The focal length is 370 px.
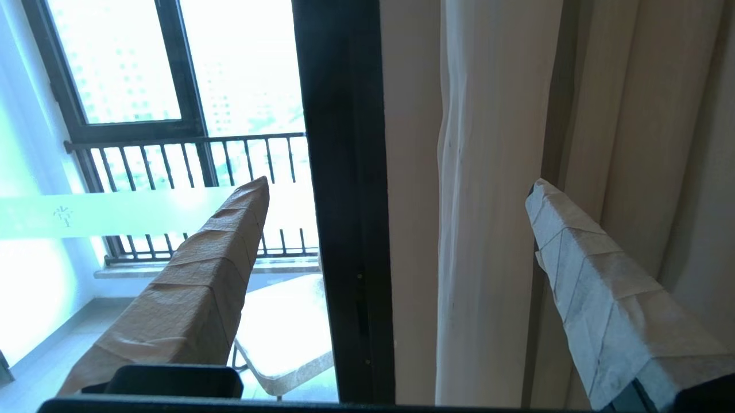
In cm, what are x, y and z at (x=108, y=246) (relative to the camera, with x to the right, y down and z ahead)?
(-160.1, 20.3, 226.1)

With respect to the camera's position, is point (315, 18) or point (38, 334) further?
point (38, 334)

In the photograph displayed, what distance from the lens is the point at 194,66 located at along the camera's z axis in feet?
6.495

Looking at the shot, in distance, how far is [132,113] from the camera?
2098 mm

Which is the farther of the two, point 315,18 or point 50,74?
point 50,74

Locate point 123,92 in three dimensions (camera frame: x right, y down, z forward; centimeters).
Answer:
(-138.2, -67.9, 206.6)

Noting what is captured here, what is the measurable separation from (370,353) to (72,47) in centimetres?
241.3

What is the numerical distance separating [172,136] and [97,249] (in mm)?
838

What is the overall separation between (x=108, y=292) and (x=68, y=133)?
3.193 feet

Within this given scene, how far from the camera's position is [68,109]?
2.048 metres

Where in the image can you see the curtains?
(494, 229)

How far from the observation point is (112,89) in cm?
206.3

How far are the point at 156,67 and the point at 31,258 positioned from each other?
47.07 inches

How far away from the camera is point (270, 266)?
84.23 inches

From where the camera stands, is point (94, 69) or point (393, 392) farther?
point (94, 69)

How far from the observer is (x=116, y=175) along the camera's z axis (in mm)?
2218

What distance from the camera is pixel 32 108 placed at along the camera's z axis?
6.363 feet

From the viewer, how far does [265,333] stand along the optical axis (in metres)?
1.483
